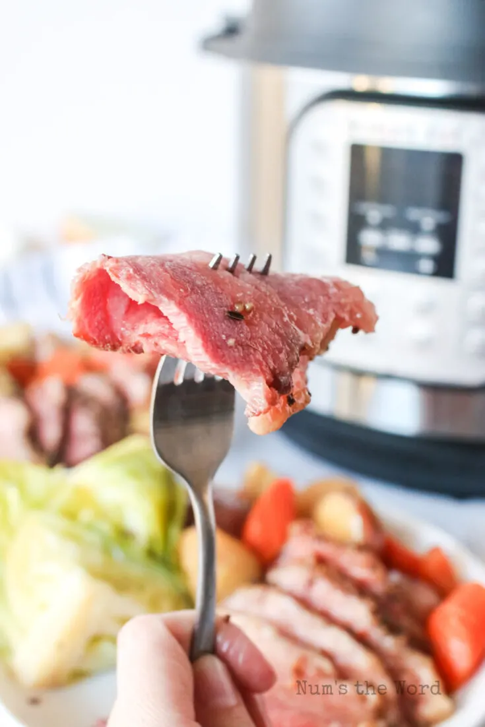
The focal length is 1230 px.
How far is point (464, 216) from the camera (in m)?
0.576
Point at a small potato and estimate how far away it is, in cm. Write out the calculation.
Pixel: (226, 563)
Edge pixels: (179, 548), (261, 576)
Size in the image = sqrt((261 - 179)^2 + (576 - 548)^2) = 87 px
Physical size: about 3.5 cm
Distance from the camera = focal length * physical size / size in the image = 1230 * 3.5 / 87 = 49.5 cm
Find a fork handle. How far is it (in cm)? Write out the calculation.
Pixel: (204, 575)
Edge pixels: (202, 655), (207, 486)
Size in the image = sqrt((207 - 202)^2 + (655 - 486)^2) = 169 px
Physical size: about 5.8 cm
Distance from the camera = focal length * physical size / size in the image = 1230 * 5.8 / 169 = 42.2 cm
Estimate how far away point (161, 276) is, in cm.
37.3
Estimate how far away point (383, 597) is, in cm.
49.4
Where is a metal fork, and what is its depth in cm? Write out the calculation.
Pixel: (197, 456)
Edge pixels: (197, 657), (214, 256)
Size in the image = sqrt((214 - 197)^2 + (657 - 256)^2) = 401 px
Physical size: about 13.7 cm
Distance from the camera = focal length * physical size / size in the image = 1230 * 13.7 / 401 = 42.0 cm
